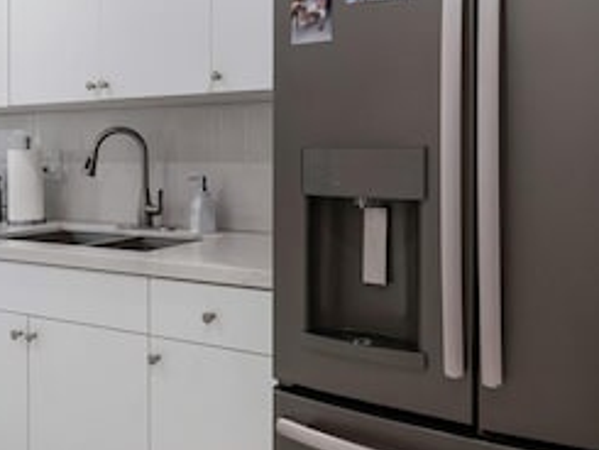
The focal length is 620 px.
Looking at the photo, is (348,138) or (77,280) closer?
(348,138)

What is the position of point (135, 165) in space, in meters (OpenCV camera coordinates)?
(-0.68, -0.26, 2.54)

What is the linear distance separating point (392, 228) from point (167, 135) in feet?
4.87

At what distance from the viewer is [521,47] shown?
3.36 feet

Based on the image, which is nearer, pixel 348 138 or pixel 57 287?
pixel 348 138

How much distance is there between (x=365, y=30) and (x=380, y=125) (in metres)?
0.18

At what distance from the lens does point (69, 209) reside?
8.95 feet

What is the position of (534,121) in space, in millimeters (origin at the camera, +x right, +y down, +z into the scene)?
(387, -178, 1029)

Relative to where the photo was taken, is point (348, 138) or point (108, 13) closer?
point (348, 138)

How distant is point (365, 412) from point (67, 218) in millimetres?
1922

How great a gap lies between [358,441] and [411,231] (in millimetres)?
406

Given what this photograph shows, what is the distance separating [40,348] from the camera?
1.90 meters

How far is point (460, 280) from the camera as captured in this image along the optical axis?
109cm

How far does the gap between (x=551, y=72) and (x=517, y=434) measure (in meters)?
0.60

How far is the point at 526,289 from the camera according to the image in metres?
1.07

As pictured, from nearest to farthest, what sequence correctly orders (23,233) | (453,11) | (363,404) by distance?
(453,11) → (363,404) → (23,233)

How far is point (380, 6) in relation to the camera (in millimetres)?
1120

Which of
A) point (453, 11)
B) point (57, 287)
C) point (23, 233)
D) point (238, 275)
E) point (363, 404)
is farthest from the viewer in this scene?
point (23, 233)

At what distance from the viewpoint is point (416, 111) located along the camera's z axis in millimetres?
1103

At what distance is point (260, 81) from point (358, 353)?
955 millimetres

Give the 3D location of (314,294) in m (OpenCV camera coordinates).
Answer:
(0.03, 0.13, 1.27)

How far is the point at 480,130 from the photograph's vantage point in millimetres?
1043

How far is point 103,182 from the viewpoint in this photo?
8.61 feet
